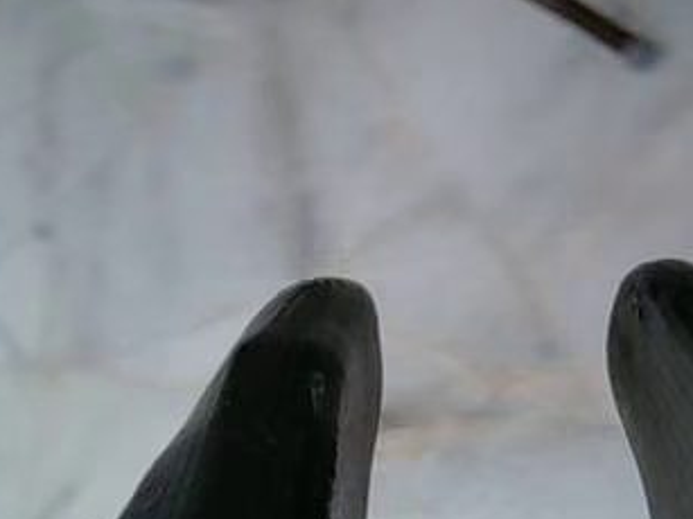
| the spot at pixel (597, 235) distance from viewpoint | 78.4 cm. |
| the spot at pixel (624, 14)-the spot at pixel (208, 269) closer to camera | The spot at pixel (624, 14). |
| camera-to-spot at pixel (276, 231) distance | 96.0 cm. |
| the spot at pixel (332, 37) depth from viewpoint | 98.3 cm. |
